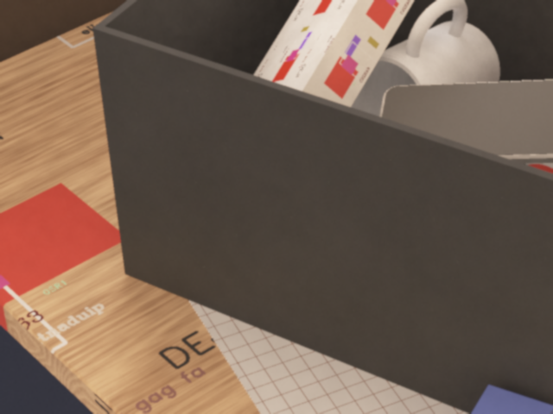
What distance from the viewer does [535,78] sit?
130.7 centimetres

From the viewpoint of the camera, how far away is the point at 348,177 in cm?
110.3

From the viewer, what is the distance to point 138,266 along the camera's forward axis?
1.28 metres

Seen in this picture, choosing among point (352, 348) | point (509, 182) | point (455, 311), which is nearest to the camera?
point (509, 182)

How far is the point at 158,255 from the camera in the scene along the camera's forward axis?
1260mm

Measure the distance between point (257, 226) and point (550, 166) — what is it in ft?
0.83

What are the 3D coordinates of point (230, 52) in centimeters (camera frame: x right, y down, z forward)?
(-3.5, -11.8, 131.5)

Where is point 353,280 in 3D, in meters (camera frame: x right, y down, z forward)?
(0.052, 0.050, 1.156)

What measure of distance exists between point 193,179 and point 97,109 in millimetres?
298

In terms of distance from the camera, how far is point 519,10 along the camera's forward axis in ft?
4.19

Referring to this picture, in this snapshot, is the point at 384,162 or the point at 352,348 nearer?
the point at 384,162

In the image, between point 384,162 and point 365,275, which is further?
point 365,275

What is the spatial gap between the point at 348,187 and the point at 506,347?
14.5 cm

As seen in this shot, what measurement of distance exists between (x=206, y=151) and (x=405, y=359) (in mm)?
196

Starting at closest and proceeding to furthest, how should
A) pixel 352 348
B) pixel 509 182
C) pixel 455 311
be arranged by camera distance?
pixel 509 182
pixel 455 311
pixel 352 348

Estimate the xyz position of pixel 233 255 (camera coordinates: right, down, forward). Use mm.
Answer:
(-30, 34, 1212)

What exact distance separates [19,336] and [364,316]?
0.894 feet

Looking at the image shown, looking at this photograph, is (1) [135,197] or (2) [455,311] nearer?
(2) [455,311]

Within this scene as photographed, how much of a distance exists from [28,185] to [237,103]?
12.70 inches

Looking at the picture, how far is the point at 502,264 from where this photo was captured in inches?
42.15

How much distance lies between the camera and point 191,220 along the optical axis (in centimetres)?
121.6

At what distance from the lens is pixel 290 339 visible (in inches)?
48.42

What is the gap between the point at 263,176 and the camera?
1147 mm
